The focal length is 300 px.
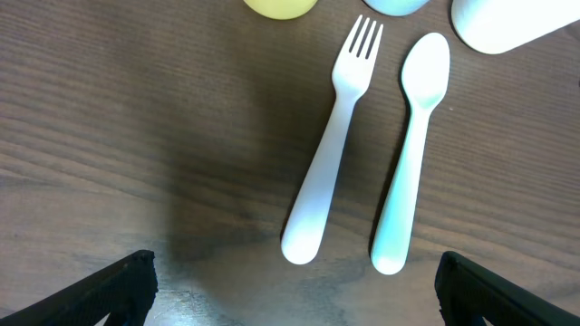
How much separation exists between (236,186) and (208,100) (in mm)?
56

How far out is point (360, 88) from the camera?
0.190 m

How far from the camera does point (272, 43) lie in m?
0.191

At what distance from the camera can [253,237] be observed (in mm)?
171

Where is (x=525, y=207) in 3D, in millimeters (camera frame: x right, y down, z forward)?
(162, 31, 203)

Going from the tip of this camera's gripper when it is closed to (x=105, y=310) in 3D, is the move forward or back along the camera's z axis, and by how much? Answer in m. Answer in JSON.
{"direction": "back", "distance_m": 0.020}

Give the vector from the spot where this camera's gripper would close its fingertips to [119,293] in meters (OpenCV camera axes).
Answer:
(-0.046, 0.002, -0.015)

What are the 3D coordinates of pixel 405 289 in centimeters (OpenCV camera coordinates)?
(7.0, 7.8, 18.1)

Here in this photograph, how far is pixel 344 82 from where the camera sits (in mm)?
189

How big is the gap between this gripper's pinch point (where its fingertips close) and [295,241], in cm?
7.3

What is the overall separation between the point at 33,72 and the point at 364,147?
200 mm

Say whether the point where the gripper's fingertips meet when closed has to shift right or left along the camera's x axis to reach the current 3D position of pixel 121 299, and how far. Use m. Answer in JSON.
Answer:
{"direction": "left", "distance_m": 0.047}

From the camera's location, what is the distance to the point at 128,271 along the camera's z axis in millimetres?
83

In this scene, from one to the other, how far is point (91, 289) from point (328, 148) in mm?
135

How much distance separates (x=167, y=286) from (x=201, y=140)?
84 millimetres

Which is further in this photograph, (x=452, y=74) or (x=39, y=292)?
(x=452, y=74)

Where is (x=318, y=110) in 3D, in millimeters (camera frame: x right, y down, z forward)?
(17, -34, 189)

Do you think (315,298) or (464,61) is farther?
(464,61)

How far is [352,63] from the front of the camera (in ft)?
0.632

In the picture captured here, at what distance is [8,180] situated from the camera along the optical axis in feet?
0.511

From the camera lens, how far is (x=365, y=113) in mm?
194

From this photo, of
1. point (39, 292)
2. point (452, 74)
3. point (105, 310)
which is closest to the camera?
point (105, 310)

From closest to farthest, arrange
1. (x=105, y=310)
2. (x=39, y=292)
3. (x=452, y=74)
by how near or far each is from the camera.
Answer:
1. (x=105, y=310)
2. (x=39, y=292)
3. (x=452, y=74)

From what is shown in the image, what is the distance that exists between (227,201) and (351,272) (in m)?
0.085

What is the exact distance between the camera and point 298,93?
0.188m

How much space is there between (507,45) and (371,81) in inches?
3.87

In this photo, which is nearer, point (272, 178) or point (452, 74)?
point (272, 178)
